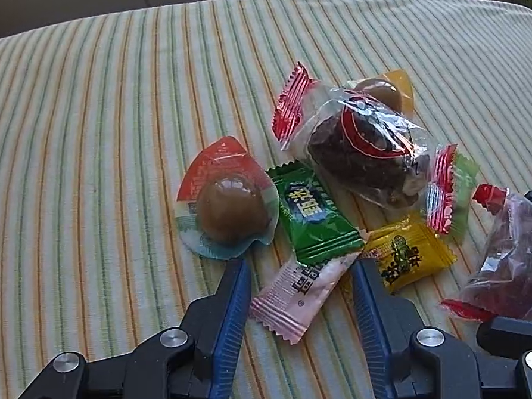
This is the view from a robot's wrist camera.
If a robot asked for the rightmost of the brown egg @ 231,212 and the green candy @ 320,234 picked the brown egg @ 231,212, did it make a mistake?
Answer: Yes
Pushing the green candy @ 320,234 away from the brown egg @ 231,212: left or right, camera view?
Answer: Right
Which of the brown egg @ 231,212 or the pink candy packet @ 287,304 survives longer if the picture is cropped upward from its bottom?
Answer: The brown egg
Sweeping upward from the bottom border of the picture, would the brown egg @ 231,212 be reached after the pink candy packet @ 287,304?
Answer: Yes
